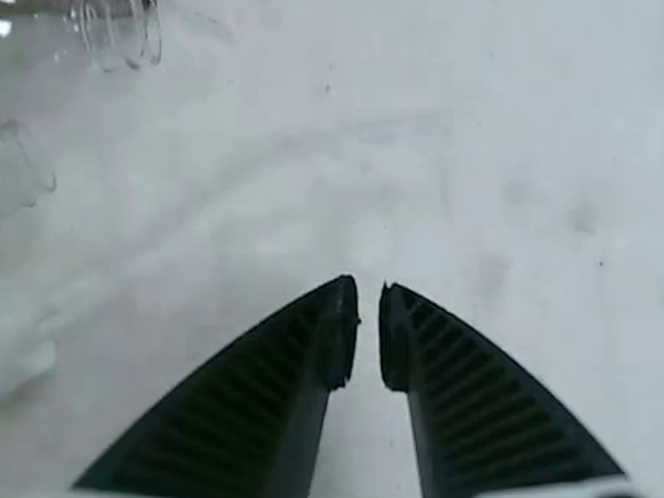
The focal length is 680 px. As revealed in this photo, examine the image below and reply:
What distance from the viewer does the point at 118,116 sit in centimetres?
21.8

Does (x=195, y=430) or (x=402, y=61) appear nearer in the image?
(x=195, y=430)

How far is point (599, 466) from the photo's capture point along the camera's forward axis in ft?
0.28

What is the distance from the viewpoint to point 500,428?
95 mm

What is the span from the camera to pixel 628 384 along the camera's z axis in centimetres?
20.1

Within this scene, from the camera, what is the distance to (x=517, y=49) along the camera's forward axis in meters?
0.23

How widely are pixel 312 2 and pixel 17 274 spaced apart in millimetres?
126

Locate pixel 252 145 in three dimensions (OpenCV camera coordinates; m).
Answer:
(-0.025, -0.032, 0.216)

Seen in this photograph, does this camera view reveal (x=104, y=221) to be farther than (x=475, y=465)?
Yes

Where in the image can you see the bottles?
[25, 23]

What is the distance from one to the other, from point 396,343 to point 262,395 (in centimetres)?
2.9

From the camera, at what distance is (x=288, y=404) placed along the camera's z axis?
0.341ft

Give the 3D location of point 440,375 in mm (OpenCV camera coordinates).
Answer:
(17, 20, 110)

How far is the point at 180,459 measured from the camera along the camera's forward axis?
0.09 meters

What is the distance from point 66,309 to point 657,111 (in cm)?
20.0

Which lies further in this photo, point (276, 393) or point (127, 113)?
point (127, 113)

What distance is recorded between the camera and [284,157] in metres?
0.22
